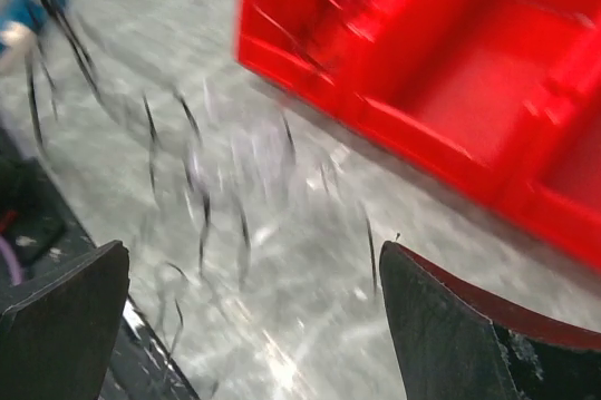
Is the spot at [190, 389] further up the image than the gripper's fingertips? no
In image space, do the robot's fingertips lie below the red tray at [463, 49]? yes
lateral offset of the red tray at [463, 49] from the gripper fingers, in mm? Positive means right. 155
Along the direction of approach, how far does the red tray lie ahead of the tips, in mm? 227
